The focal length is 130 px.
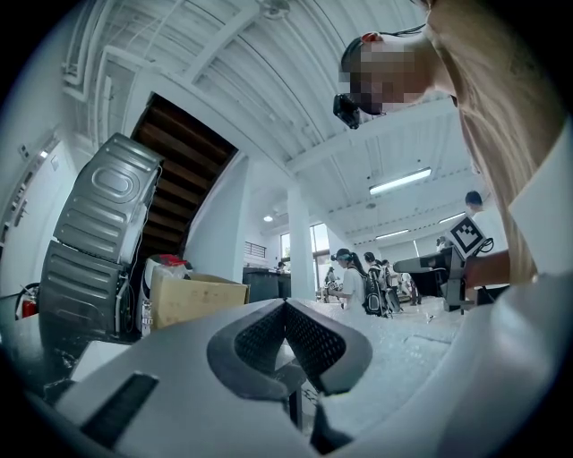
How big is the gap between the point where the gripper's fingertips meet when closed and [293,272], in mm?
1684

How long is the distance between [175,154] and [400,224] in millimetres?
5920

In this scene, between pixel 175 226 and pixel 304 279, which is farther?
pixel 175 226

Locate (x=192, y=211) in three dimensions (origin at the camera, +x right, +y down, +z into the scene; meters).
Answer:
(-1.519, -0.295, 1.919)

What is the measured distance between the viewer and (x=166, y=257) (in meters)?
0.75

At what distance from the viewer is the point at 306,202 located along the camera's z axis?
2182 mm

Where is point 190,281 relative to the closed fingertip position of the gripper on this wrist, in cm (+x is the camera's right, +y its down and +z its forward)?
(-49.8, 21.1, 47.3)

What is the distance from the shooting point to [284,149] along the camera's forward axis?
5.989 ft

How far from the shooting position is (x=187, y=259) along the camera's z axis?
6.450 ft

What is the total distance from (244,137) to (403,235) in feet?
19.10

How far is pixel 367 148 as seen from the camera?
1.72 m

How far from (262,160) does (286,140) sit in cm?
43.7

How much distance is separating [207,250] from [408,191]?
418.8cm

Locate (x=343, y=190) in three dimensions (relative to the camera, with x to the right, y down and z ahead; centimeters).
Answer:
(119.3, -81.5, 265.7)

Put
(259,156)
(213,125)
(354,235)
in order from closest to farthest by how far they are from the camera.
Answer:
1. (213,125)
2. (259,156)
3. (354,235)

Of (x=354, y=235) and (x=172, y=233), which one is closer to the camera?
(x=172, y=233)

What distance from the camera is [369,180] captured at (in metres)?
2.34

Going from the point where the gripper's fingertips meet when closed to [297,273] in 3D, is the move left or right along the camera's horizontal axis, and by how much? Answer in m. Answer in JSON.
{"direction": "right", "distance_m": 0.136}

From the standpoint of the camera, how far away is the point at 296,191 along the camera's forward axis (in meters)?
2.13

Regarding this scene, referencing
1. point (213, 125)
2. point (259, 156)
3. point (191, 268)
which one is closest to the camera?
point (213, 125)

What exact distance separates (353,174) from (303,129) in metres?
1.28

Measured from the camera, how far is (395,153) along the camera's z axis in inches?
67.82

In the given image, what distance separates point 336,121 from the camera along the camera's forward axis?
1397mm

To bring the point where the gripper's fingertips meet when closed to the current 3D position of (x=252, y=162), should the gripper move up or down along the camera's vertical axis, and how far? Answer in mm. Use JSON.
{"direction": "up", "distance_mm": 951}

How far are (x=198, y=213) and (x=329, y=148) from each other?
2.43 meters

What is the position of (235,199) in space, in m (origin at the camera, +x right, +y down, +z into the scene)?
(-0.580, -0.338, 1.457)
